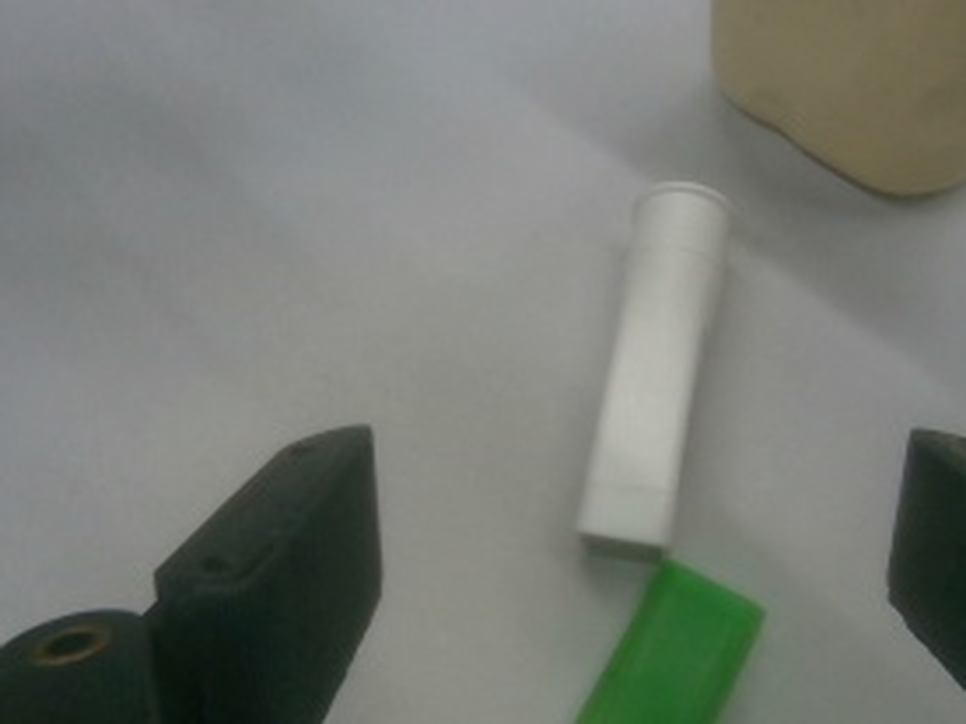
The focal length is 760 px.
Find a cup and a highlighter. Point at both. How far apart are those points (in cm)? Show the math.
Cup: at (908, 82), depth ≈ 17.0 cm
Highlighter: at (649, 526), depth ≈ 15.6 cm
Offset in the image plane ≈ 11.5 cm
Depth offset = 17.0 − 15.6 = 1.4 cm
Distance = √(offset in the image plane² + depth offset²) = √(11.5² + 1.4²) = 11.6 cm
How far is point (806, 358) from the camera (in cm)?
19.1
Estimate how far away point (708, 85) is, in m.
0.235
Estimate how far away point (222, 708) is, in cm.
6.7
